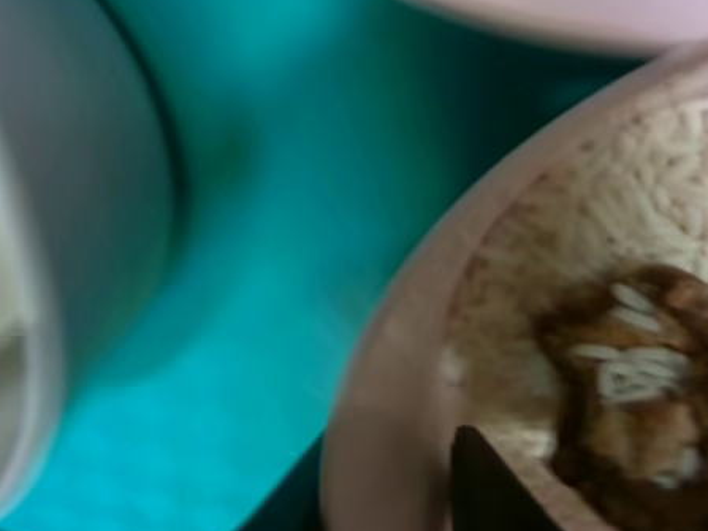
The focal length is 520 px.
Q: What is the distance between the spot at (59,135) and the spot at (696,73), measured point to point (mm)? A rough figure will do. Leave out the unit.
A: 94
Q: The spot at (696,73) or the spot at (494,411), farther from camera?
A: spot at (494,411)
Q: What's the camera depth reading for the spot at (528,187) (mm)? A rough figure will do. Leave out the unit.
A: 80
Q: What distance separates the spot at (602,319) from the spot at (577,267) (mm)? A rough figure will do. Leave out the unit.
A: 10
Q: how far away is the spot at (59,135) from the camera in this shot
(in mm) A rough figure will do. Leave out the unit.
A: 80
